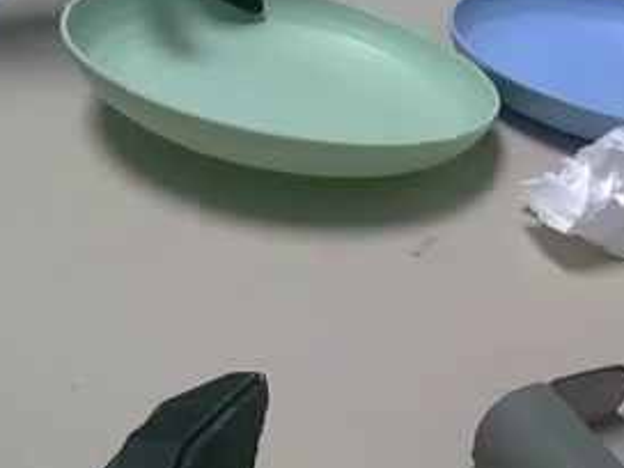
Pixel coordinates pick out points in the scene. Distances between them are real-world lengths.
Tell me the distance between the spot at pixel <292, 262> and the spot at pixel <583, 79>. 24.5 cm
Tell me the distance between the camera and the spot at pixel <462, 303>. 31.5 cm
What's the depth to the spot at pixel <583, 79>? 49.1 cm
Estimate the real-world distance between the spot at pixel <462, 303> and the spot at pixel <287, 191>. 8.9 cm
